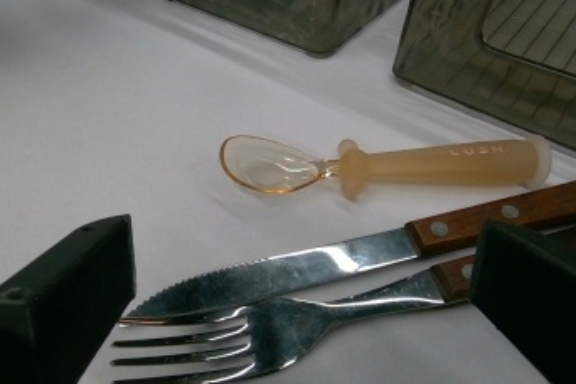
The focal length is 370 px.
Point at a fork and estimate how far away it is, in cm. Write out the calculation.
Pixel: (287, 324)
Opposite edges: (285, 298), (295, 362)
Size in the image = √((295 - 285)² + (362 - 298)²) = 65 px
Actual size ≈ 2.0 cm
Distance from the camera = focal length · actual size / size in the image = 370 · 2.0 / 65 = 11.4 cm
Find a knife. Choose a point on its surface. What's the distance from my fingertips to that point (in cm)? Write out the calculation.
Where the fingertips would meet: pixel (293, 223), depth ≈ 11.2 cm
Knife: pixel (565, 204), depth ≈ 13.1 cm
Ahead = object depth - fingertip depth = 13.1 - 11.2 = 1.9 cm
Right of the fingertips ≈ 10.0 cm
Down from the fingertips ≈ -0.6 cm
Distance = √(ahead² + right² + down²) = √(1.9² + 10.0² + (-0.6)²) = 10.2 cm
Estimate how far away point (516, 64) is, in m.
0.149
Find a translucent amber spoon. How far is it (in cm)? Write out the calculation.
Pixel: (270, 167)
Opposite edges: (223, 166), (549, 166)
Size in the image = 549 - 223 = 326 px
Actual size ≈ 13.3 cm
Distance from the camera = focal length · actual size / size in the image = 370 · 13.3 / 326 = 15.1 cm
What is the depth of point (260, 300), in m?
0.126
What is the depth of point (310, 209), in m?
0.149
